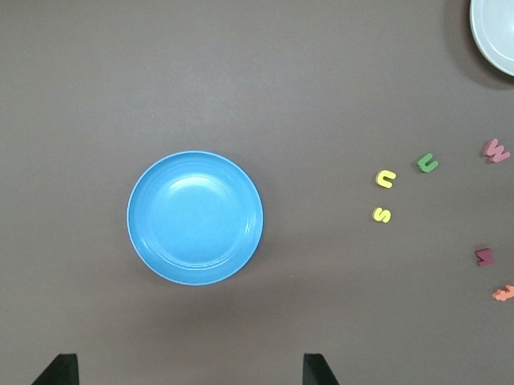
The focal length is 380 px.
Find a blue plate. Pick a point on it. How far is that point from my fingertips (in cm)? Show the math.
Where the fingertips would meet: pixel (191, 362), depth ≈ 16.4 cm
Blue plate: pixel (144, 242), depth ≈ 56.7 cm
Ahead = object depth - fingertip depth = 56.7 - 16.4 = 40.3 cm
Right of the fingertips ≈ -9.6 cm
Down from the fingertips ≈ -2.6 cm
Straight-line distance = √(ahead² + right² + down²) = √(40.3² + (-9.6)² + (-2.6)²) = 41.5 cm
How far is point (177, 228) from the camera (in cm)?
57.4
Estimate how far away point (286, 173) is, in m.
0.568
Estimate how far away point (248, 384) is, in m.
0.616
